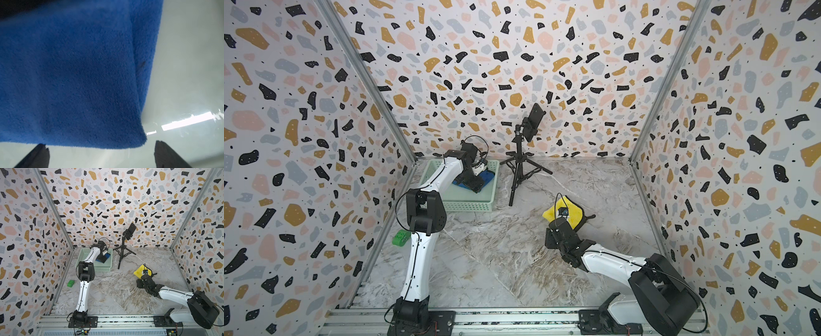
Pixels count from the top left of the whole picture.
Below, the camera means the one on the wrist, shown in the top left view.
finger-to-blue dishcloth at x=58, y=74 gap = 59 millimeters
